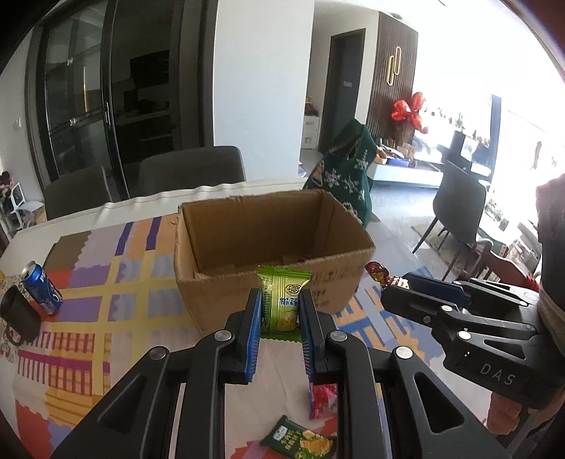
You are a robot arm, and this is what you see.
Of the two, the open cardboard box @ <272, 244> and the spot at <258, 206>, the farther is the open cardboard box @ <272, 244>.
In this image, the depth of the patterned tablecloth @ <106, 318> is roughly twenty-eight centimetres.
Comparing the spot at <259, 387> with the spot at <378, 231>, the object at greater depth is the spot at <378, 231>.
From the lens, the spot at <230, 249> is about thirty-six centimetres away.
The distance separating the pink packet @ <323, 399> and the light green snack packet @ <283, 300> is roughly twenty-one centimetres.
